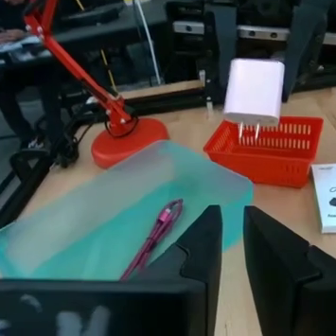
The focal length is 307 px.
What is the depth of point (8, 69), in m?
1.734
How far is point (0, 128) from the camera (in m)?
2.890
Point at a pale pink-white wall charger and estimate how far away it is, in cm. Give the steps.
Position in the image: (255, 90)
Edges: (250, 124), (257, 60)
Apparent span = √((257 - 250)² + (124 - 60)²) = 64 px
True span ≈ 4.8 cm
Distance from the camera = focal length · true span / apparent span = 307 · 4.8 / 64 = 23.0 cm
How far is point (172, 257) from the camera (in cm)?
6.8
